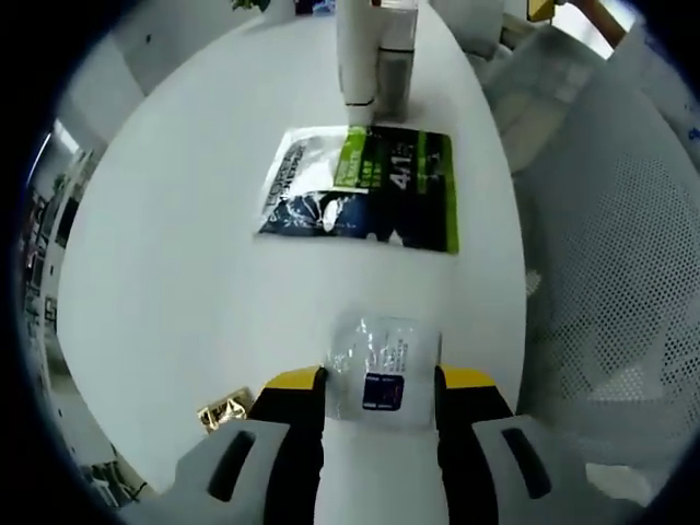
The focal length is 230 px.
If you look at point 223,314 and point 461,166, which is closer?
point 223,314

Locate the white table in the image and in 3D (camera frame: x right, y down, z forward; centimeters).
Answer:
(186, 242), at (-17.3, -2.6, 16.3)

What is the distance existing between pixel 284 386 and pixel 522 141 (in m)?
0.39

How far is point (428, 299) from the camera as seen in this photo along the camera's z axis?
0.15m

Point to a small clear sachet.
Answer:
(376, 368)

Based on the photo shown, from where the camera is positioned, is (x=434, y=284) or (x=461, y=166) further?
(x=461, y=166)

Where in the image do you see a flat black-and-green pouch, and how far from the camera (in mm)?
(360, 187), 168 mm

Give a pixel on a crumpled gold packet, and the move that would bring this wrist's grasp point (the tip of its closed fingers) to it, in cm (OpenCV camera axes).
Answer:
(222,413), offset (-11.2, 6.0, -0.1)

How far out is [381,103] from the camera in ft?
0.55

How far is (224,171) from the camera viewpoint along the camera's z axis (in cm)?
18.3

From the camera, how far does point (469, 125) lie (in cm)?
19.5

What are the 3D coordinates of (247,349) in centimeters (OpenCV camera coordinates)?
(-8.8, 5.6, 14.0)

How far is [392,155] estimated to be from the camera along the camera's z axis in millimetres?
176

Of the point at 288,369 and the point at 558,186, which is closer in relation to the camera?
the point at 288,369

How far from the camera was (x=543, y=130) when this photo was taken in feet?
0.69

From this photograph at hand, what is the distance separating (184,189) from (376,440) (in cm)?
29.6

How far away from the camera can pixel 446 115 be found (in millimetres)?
199

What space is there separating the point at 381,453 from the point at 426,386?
0.200ft

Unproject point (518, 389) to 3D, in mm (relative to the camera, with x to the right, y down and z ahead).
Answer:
(107, 88, 128)

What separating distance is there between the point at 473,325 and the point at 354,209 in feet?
0.38

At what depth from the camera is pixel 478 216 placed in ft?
0.54
